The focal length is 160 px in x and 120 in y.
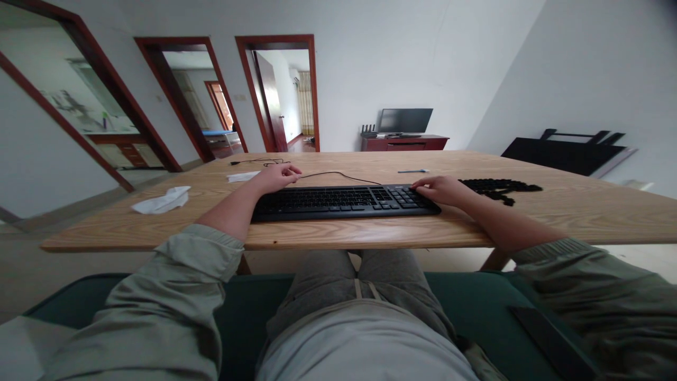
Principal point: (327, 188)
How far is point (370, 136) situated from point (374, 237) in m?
2.369

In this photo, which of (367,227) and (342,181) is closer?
(367,227)

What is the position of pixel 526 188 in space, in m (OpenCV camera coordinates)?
(0.553, 0.000, 0.453)

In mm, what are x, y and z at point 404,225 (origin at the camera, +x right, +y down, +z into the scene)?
(151, 95, 319)

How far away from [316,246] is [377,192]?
231 millimetres

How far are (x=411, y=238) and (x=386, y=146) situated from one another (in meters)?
2.299

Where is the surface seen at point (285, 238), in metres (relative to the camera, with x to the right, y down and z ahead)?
(-0.075, 0.119, 0.290)

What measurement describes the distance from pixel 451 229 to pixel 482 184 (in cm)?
30.4

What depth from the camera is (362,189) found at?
0.429 m

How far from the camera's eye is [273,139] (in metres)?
2.843

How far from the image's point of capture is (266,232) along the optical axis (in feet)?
1.000

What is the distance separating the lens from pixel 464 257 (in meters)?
0.967

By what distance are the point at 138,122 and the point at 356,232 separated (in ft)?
10.353

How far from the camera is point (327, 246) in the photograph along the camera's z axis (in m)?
0.281

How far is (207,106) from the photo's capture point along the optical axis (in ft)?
17.308

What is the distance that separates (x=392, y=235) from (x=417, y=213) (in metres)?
0.104

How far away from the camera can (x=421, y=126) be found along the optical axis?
2398mm

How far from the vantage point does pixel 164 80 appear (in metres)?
2.005

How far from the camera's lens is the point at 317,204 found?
0.370 m
